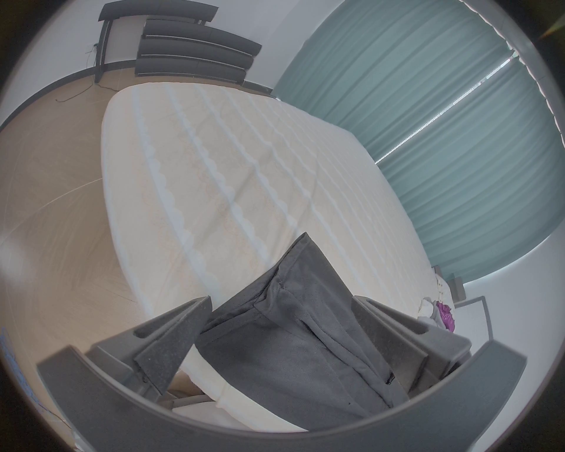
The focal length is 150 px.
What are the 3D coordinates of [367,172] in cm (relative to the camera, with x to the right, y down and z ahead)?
(47.1, -29.1, 74.5)

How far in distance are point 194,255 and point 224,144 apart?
19.8 centimetres

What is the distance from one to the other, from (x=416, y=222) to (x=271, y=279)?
1702 millimetres

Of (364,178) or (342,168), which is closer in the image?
(342,168)

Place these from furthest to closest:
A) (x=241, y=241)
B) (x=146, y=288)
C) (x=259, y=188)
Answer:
1. (x=259, y=188)
2. (x=241, y=241)
3. (x=146, y=288)

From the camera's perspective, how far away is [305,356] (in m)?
0.157

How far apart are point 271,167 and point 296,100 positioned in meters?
2.025

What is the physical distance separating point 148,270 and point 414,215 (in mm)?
1809

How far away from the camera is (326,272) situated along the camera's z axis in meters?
0.244

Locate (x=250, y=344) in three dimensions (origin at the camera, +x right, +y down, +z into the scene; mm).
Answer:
(-34, 127, 136)

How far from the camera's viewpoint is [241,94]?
0.369 m

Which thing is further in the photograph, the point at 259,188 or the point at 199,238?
the point at 259,188

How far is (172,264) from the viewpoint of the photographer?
0.440 ft

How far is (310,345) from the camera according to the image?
16.7 centimetres

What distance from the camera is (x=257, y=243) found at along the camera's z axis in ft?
0.661

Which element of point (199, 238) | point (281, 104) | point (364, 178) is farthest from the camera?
point (364, 178)

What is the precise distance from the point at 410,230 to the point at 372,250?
2.608ft

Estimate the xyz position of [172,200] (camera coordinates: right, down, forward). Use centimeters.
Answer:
(-13.2, -3.0, 15.8)

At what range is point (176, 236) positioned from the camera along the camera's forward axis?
0.147 m

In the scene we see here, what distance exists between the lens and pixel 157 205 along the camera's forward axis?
14.6cm

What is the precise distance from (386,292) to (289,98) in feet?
7.596

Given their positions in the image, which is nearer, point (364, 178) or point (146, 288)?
point (146, 288)

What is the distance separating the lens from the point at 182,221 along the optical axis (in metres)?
0.156
